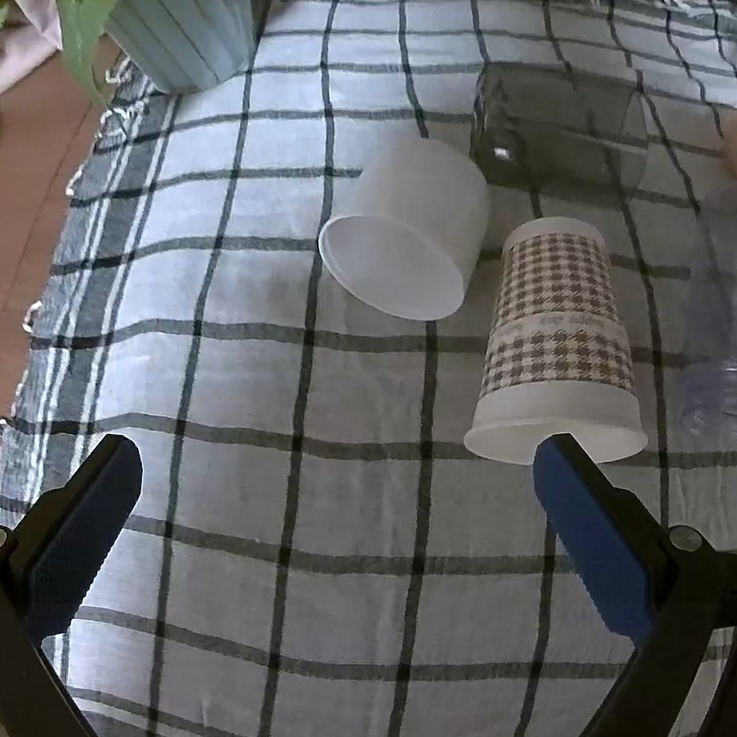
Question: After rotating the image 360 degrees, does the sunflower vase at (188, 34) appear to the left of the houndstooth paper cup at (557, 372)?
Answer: yes

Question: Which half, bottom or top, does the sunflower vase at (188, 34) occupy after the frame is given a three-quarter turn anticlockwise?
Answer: top

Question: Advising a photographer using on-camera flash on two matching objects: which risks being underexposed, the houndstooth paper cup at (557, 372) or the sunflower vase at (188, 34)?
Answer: the sunflower vase

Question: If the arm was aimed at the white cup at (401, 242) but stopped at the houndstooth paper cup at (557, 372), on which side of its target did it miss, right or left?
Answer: right

